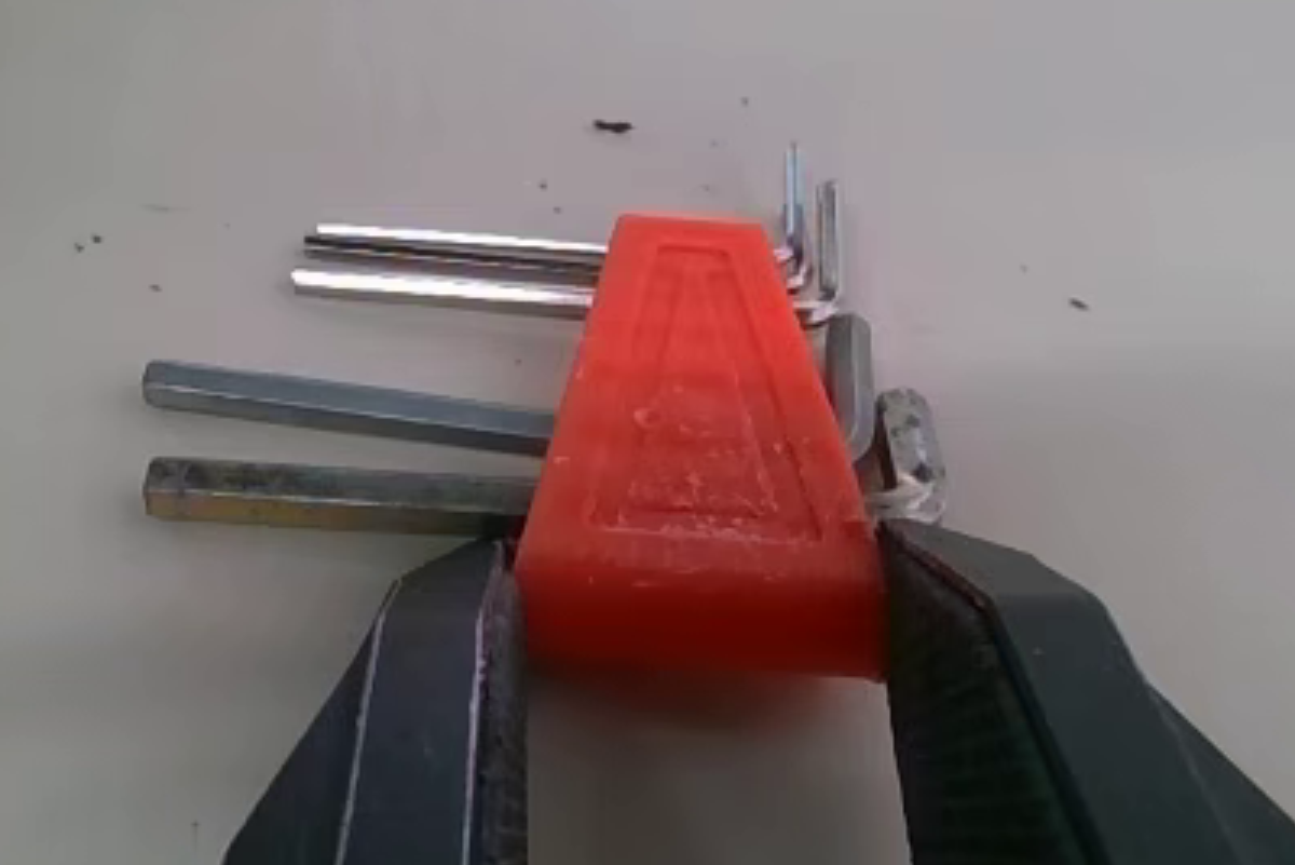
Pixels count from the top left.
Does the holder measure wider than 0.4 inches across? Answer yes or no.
yes

